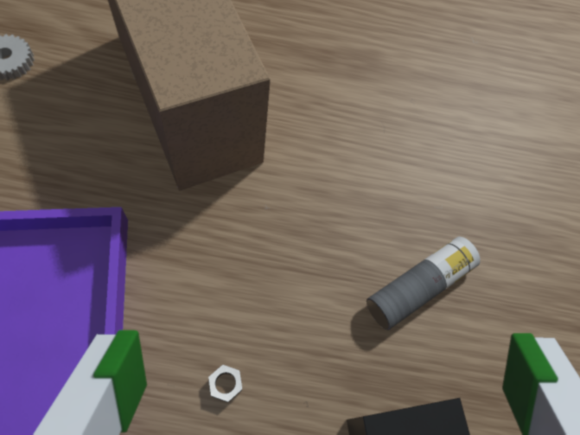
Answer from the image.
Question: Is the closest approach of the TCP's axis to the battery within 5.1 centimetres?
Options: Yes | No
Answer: No

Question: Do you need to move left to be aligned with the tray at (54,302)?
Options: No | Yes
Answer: Yes

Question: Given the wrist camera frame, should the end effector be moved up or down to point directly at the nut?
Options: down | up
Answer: down

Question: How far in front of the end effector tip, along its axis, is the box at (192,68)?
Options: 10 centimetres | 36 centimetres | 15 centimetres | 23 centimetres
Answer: 15 centimetres

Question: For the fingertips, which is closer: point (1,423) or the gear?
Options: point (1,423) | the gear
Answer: point (1,423)

